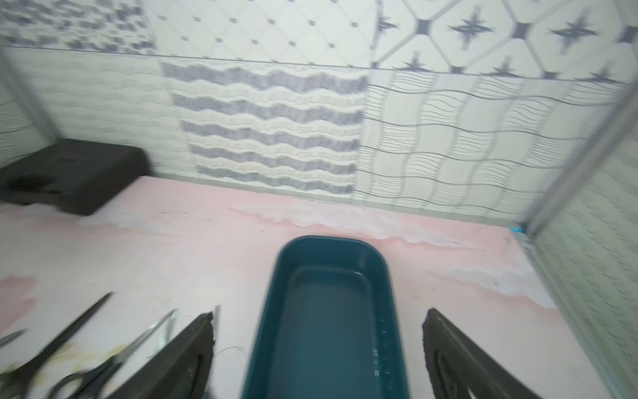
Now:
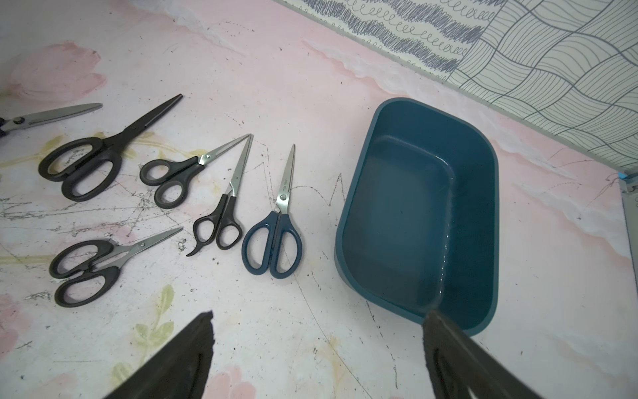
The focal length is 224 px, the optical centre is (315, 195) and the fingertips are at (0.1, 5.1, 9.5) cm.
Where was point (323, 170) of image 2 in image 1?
[246, 322]
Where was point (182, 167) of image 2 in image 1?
[96, 375]
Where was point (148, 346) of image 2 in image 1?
out of view
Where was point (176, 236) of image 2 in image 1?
out of view
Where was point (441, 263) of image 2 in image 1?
[375, 379]
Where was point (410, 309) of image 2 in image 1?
out of view
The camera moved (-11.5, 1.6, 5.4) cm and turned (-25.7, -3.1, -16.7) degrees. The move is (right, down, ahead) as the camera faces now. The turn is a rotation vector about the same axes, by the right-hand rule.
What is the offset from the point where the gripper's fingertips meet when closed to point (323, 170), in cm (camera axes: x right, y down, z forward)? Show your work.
Match in image 1: (246, 322)
Lens distortion: small
Corrected for the turn = (246, 322) rotated by (25.7, 3.1, 16.7) degrees = (250, 191)
Shift in x = 250 - 323 = -73 px
Pixels from centre = 250 - 315 = -65 px
Depth = (focal length * move right - pixels from centre * move ahead) / shift = (224 * (-11.5) - (-65) * 5.4) / (-73) = (-2576 - (-351)) / (-73) = -2225 / (-73) = 30.5 cm
Right of the camera = (x - centre x) * depth / focal length = (323 - 315) * 30.5 / 224 = 1.1 cm
Down from the camera = (y - centre y) * depth / focal length = (170 - 195) * 30.5 / 224 = -3.4 cm
Offset = (right, down, depth) - fingertips = (1.1, -3.4, 30.5) - (0.1, 5.1, 9.5) = (1.0, -8.5, 21.0) cm
Is that point where the fingertips would close? no
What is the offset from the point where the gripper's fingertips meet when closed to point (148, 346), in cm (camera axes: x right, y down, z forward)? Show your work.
Match in image 1: out of view, so can't triangulate
Estimated depth: about 21.3 cm
Right of the camera: about -16.0 cm
Down from the camera: about 13.4 cm
Offset = (right, down, depth) - fingertips = (-16.0, 13.4, 21.3) - (0.1, 5.1, 9.5) = (-16.1, 8.3, 11.8) cm
Is that point where the fingertips would close? no
